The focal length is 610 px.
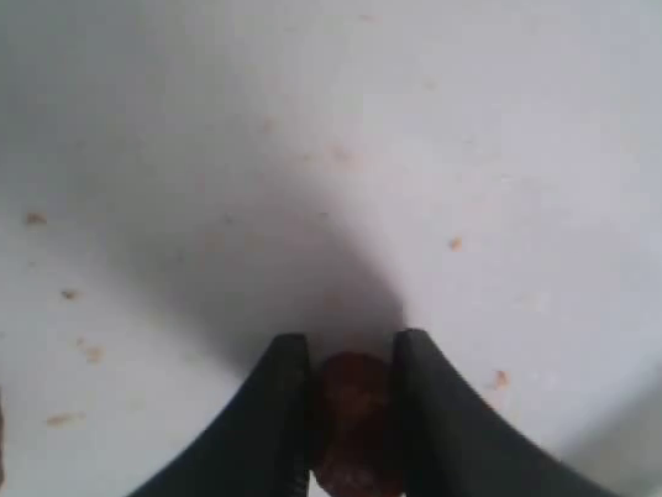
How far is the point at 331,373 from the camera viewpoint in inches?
4.42

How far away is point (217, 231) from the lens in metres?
0.118

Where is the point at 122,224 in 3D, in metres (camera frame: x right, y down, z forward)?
(-0.040, -0.005, 0.118)

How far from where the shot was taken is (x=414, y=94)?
0.357ft

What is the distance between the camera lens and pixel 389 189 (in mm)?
115

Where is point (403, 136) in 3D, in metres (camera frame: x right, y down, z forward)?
(0.013, -0.021, 0.111)

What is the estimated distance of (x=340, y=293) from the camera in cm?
12.2

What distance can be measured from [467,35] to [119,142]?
6.6 centimetres

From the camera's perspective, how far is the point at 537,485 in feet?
0.227

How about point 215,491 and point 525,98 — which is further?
point 525,98

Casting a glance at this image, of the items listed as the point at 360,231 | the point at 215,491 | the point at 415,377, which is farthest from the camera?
the point at 360,231

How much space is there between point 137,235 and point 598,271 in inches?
3.54

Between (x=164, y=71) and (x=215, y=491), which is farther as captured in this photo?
(x=164, y=71)

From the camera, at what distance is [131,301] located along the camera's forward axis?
0.123m

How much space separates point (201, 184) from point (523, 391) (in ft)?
0.254

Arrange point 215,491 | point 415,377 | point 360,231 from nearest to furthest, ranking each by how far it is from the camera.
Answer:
point 215,491 < point 415,377 < point 360,231

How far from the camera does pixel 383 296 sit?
12.2 cm

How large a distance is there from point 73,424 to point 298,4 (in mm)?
97

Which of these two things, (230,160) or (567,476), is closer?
(567,476)

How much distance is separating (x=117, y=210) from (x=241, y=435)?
0.055 m

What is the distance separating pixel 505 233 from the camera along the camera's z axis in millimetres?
117

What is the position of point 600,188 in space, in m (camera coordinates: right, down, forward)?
(0.051, -0.011, 0.114)

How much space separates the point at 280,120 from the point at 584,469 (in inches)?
3.83
